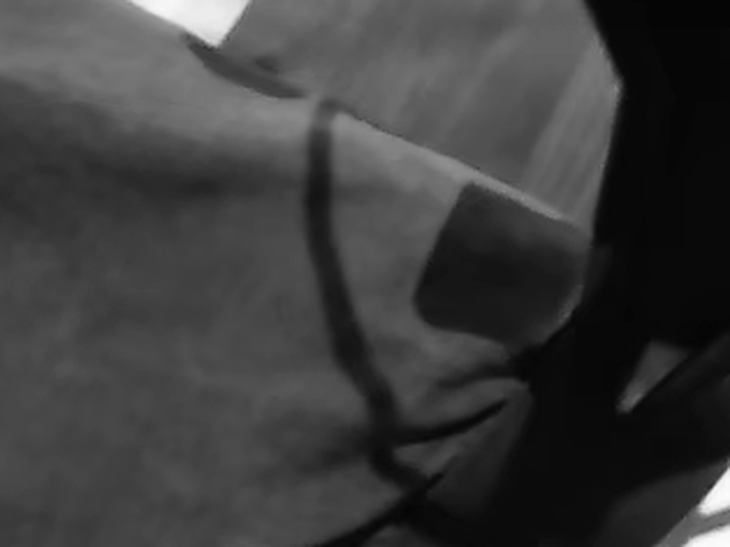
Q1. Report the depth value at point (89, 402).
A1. 0.196 meters

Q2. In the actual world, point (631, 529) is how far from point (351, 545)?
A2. 0.052 meters

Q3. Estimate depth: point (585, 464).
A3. 0.192 meters

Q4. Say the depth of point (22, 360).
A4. 0.199 meters

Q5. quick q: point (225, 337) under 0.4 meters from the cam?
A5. Yes

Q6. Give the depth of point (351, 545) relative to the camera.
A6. 0.187 meters

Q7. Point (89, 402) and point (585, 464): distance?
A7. 0.094 meters

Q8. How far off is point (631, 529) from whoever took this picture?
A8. 0.192 meters

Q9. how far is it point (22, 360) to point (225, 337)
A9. 0.040 meters

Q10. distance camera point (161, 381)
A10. 0.197 meters

